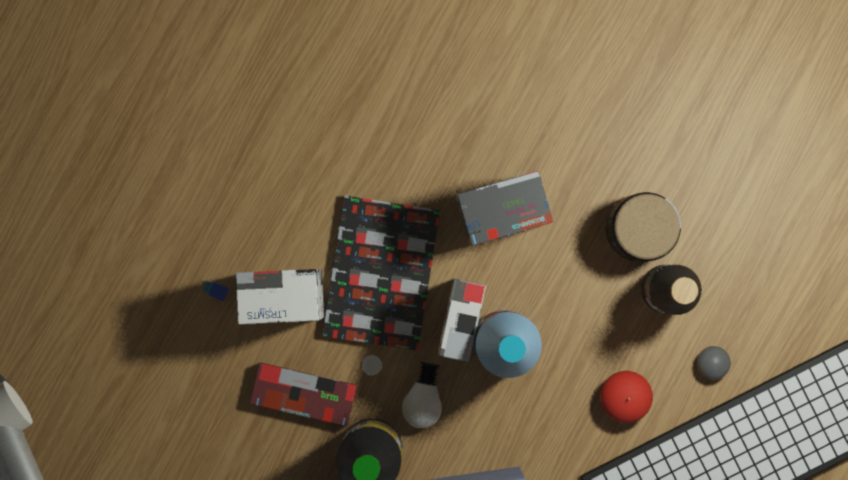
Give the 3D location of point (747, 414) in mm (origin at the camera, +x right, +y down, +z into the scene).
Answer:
(399, 215, 3016)

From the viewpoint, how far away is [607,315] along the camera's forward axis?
303.1cm

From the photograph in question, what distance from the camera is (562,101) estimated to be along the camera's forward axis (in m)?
3.033

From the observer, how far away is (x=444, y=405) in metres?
3.030

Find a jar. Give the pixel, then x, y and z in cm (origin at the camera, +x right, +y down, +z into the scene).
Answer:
(643, 227), at (26.1, -1.5, 290.9)

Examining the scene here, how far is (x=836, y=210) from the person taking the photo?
3032 mm

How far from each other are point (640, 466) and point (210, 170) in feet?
2.115

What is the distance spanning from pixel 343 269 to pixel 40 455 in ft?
1.446

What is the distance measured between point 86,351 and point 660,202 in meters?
0.733

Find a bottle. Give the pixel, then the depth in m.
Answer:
(370, 451), 2.789 m

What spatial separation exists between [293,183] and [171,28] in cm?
24.5

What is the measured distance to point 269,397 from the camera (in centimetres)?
300.6

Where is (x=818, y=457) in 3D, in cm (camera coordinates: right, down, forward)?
(48.6, 26.8, 301.2)

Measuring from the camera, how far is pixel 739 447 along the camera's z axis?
3012 mm

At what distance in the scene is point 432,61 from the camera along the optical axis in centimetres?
303.4

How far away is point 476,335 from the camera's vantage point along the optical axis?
289.0 centimetres
